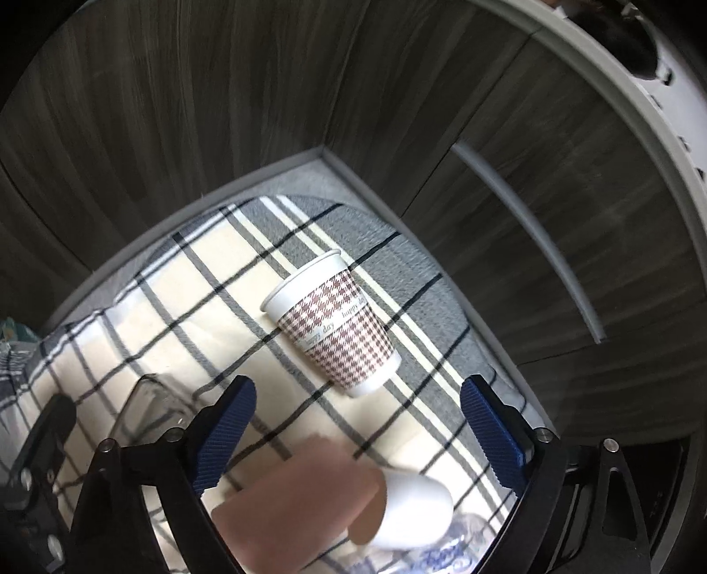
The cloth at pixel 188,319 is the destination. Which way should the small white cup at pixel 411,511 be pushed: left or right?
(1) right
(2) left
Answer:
(2)
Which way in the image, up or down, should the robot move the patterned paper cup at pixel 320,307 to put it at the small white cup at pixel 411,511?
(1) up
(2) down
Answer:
(2)
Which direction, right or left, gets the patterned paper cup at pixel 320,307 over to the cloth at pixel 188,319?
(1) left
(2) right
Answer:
(1)
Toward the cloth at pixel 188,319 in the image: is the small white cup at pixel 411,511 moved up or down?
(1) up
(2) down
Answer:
(1)
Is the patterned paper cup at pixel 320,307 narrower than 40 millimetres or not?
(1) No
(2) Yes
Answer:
(1)
